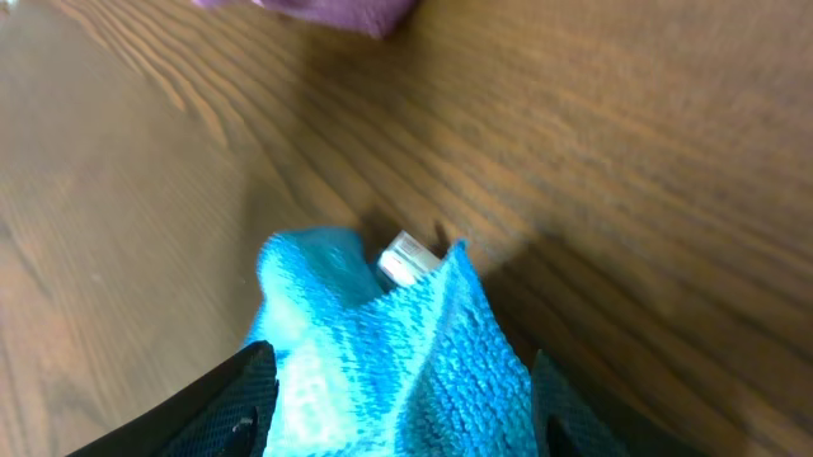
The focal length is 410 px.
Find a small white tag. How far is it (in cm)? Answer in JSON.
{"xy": [408, 260], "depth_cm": 16.9}
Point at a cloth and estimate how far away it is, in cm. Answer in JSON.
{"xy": [404, 378], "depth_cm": 12.8}
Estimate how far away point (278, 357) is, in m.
0.15
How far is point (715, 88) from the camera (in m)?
0.15
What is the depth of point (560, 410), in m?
0.08
